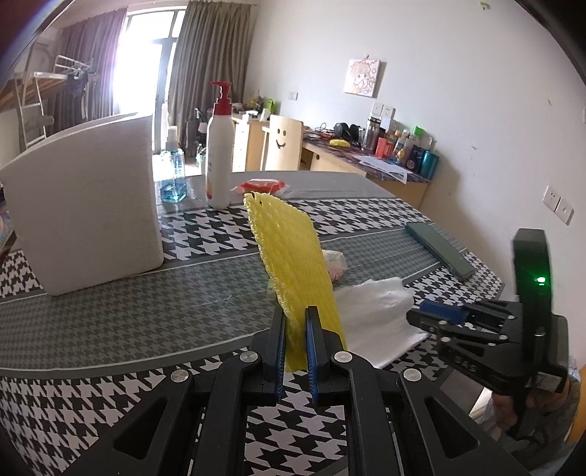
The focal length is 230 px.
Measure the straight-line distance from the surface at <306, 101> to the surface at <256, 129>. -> 60 centimetres
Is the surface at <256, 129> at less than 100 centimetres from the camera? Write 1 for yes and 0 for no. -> 0
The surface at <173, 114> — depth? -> 252 centimetres
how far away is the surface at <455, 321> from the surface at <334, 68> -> 193 centimetres
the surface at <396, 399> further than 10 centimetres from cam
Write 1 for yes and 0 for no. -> 0
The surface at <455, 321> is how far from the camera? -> 18 centimetres
